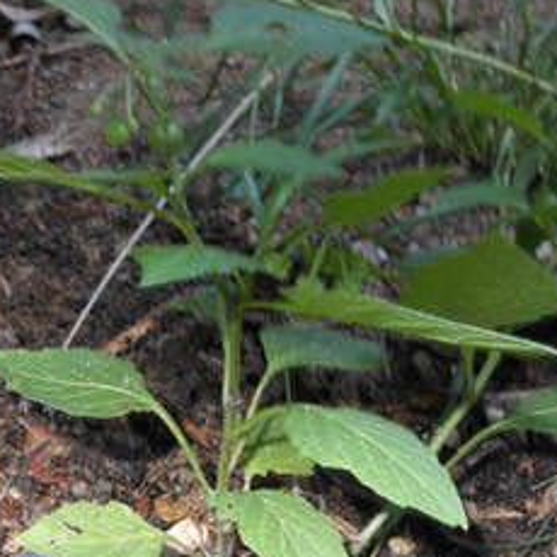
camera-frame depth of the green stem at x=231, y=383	31cm
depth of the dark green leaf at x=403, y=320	25cm
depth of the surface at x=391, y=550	32cm
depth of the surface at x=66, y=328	34cm
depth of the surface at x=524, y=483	33cm
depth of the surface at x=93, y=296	34cm
